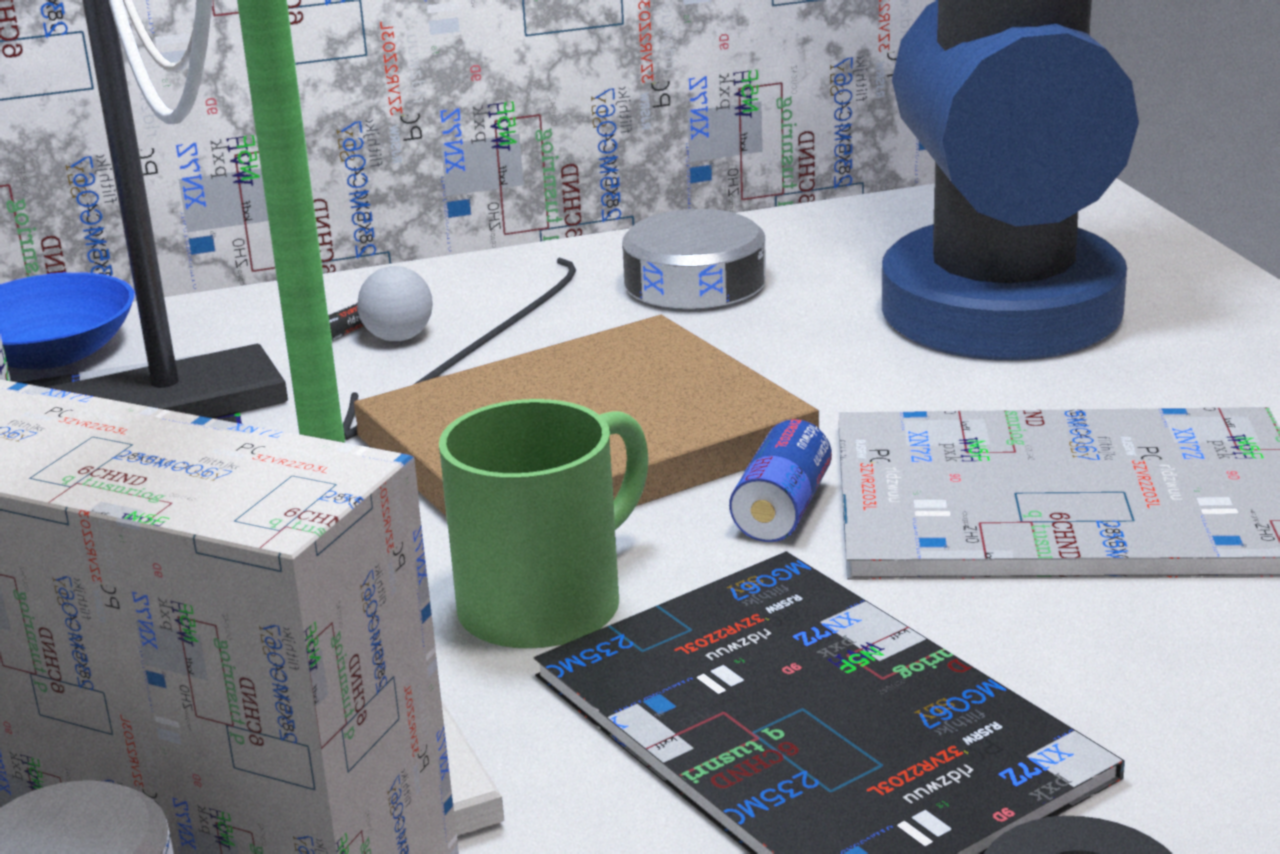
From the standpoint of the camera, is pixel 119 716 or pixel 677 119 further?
pixel 677 119

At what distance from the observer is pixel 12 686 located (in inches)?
21.75

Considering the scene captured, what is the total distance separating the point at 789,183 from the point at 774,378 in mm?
408

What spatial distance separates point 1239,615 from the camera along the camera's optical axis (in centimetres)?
79.5

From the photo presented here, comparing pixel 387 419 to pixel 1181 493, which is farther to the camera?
pixel 387 419

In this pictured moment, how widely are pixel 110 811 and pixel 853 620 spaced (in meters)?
0.37

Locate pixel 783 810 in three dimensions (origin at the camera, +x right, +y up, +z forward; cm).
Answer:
(5.1, -13.7, 67.9)

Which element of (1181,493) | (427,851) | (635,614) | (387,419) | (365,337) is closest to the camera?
(427,851)

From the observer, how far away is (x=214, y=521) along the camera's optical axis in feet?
1.64

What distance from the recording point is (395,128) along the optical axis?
1297 mm

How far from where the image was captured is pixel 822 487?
0.91 meters

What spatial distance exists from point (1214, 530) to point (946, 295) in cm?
23.7

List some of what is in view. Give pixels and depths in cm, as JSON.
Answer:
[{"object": "bowl", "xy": [60, 316], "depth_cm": 112.4}]

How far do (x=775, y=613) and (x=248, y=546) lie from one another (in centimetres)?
35.0

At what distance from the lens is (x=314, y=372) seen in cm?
63.0

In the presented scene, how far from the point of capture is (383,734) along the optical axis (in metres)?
0.54

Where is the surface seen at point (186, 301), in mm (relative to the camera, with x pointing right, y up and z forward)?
(-276, 76, 1158)

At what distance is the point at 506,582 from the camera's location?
0.79 metres
